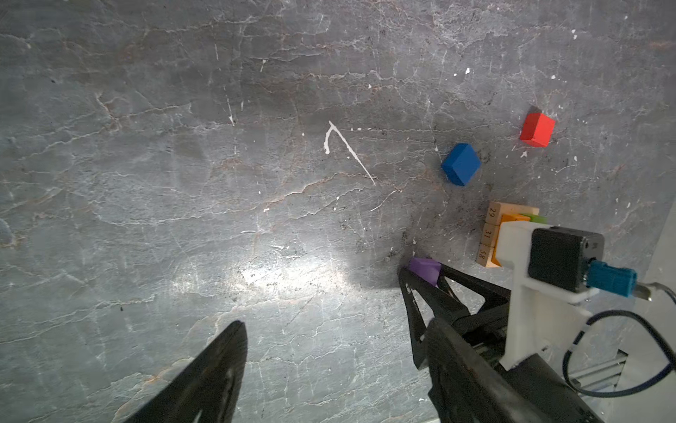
Prompt: If the partly built tower swapped spots with whatever lies at the centre of the frame, would the centre item head left or right?
Response: right

Prompt: Which of the red wooden cube at (537, 129) or the partly built tower leaves more empty space between itself and the bottom of the image?
Response: the red wooden cube

Prompt: If a hook dragged the partly built tower horizontally until it lined up with the picture's centre, would it move left or right?
Response: left

Prompt: Which vertical rule-of-thirds line is the red wooden cube at (537, 129) farther from: right or left?
Response: left

